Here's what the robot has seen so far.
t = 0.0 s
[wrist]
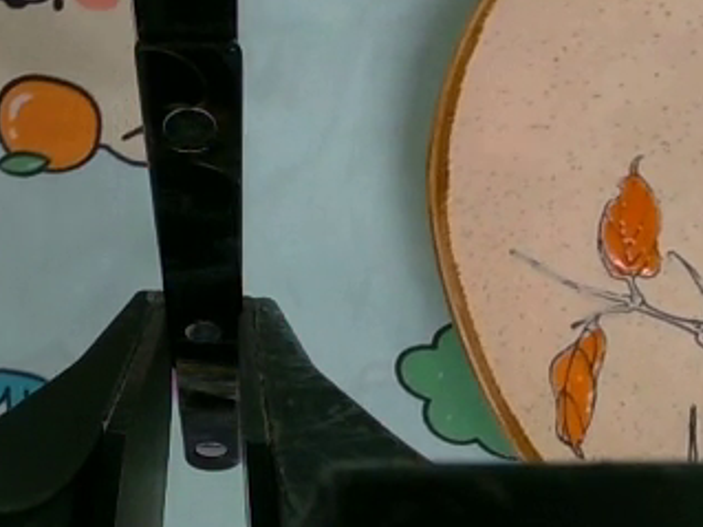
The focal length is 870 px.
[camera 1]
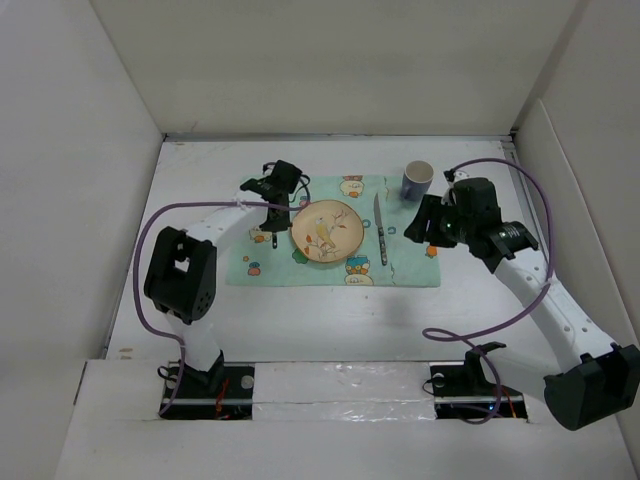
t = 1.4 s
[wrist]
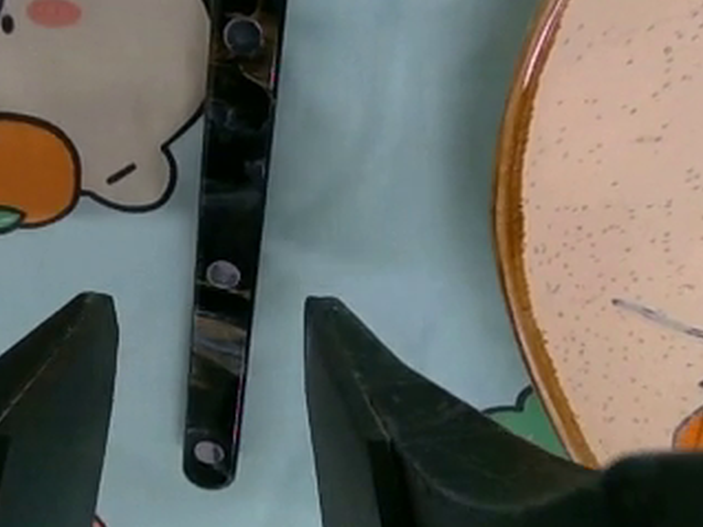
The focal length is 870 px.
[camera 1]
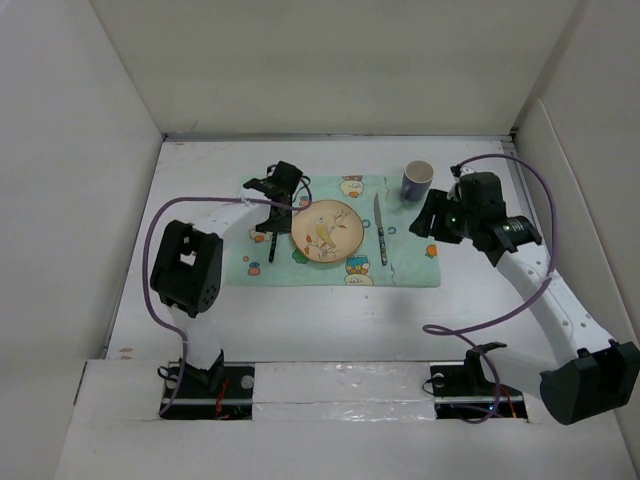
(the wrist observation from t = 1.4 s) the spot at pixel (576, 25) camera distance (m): 0.12
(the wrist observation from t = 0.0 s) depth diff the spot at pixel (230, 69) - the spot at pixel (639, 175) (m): -0.10
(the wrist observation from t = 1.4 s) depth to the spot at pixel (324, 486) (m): 0.12
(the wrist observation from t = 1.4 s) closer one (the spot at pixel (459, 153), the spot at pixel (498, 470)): spot at pixel (498, 470)
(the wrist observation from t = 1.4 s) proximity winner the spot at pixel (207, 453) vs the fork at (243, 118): fork at (243, 118)
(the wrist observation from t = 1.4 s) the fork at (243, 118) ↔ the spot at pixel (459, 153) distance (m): 0.04
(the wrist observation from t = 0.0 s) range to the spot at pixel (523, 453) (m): 0.21
